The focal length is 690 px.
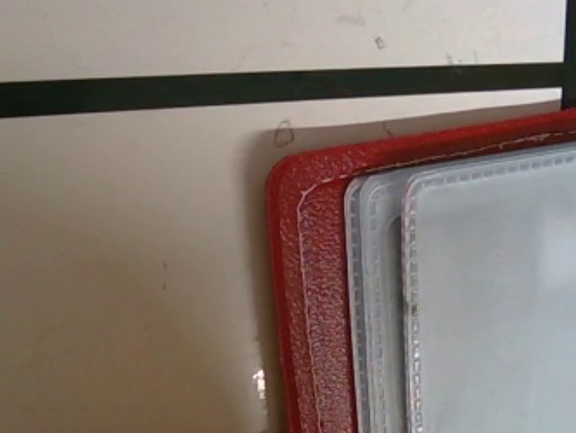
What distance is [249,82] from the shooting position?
0.296 feet

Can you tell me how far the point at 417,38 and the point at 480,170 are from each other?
21 mm

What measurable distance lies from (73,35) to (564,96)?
0.077m

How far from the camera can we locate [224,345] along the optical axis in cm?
9.4

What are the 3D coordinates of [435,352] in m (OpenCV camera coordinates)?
(0.022, 0.020, 0.100)

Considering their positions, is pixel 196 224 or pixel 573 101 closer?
pixel 196 224

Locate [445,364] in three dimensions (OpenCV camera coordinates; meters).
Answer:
(0.024, 0.022, 0.101)

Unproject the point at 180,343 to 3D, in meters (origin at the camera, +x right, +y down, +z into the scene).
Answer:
(-0.015, 0.017, 0.091)

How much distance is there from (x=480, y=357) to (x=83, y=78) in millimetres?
69

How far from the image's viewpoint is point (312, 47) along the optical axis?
0.093 meters

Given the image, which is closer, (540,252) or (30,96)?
(30,96)

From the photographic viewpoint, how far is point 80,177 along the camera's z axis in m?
0.083

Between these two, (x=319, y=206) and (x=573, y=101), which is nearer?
(x=319, y=206)

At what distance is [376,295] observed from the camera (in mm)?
96

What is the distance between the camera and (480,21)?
0.341 ft

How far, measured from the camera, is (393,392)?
9.9 cm

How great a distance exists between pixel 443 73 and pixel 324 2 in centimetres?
2.2

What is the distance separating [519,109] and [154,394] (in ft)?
0.232

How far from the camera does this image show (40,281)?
3.26 inches

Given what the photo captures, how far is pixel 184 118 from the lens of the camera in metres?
0.087

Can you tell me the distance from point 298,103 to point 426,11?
2.4cm
